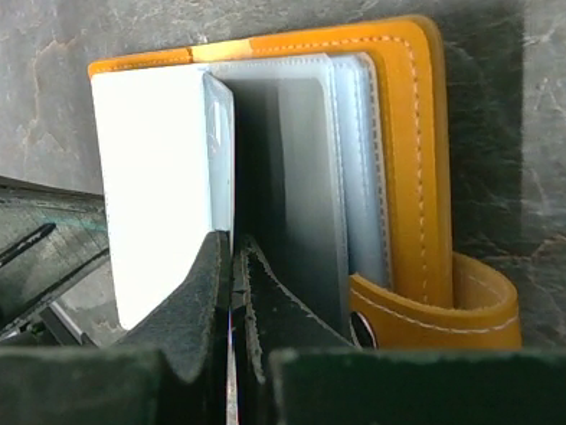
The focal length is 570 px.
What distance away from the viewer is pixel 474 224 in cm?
11.1

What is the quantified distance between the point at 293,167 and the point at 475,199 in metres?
0.039

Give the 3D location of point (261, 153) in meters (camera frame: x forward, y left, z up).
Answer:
(0.139, 0.005, 0.015)

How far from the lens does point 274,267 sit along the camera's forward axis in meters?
0.141

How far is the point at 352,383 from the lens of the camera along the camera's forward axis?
34 mm

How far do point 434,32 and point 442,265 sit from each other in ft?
0.134

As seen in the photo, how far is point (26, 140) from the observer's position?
1.184 ft

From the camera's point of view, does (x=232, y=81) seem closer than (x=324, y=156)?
No

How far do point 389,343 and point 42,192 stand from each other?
165 millimetres

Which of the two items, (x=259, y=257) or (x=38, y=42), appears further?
(x=38, y=42)

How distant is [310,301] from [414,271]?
0.030 metres

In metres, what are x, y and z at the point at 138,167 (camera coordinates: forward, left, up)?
(0.194, 0.051, 0.016)

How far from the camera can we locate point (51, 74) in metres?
0.291

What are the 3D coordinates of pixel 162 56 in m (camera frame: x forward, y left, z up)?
(0.179, 0.039, 0.051)

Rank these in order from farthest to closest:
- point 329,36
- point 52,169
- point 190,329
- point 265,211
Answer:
point 52,169, point 265,211, point 329,36, point 190,329

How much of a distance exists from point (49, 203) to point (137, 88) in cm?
6.1

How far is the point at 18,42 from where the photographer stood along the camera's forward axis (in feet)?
1.070

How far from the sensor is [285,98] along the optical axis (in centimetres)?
12.6

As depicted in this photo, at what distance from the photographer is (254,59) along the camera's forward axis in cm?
13.7

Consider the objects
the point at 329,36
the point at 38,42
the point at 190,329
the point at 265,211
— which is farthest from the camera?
the point at 38,42

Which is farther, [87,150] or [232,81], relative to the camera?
[87,150]

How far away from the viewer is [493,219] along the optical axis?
108mm

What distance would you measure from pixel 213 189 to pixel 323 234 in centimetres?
5.1
